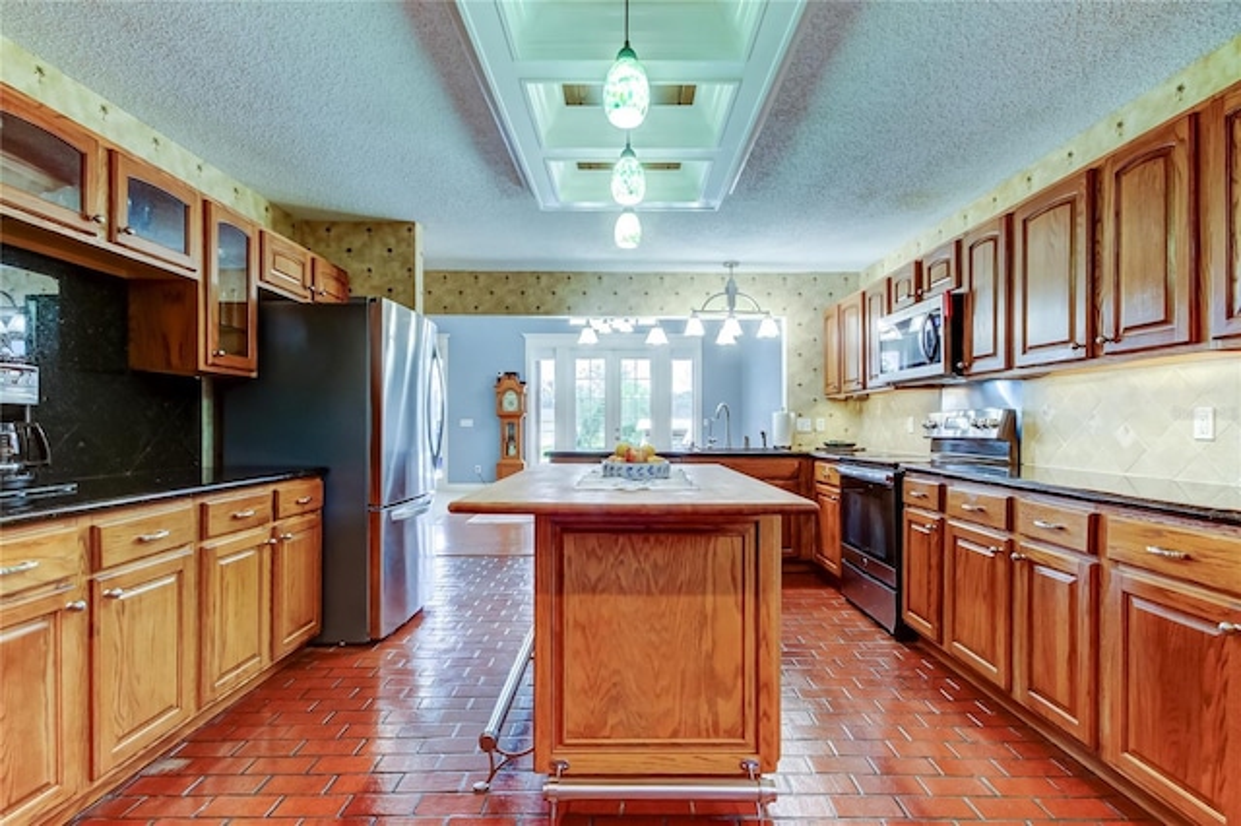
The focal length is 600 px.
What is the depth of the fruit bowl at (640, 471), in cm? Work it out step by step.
Endpoints: (601, 471), (671, 469)
True size ≈ 24.6 cm
Size in the image = √((671 − 601)² + (471 − 469)²) = 70 px
Distance from the camera = focal length × true size / size in the image = 600 × 24.6 / 70 = 210.9 cm
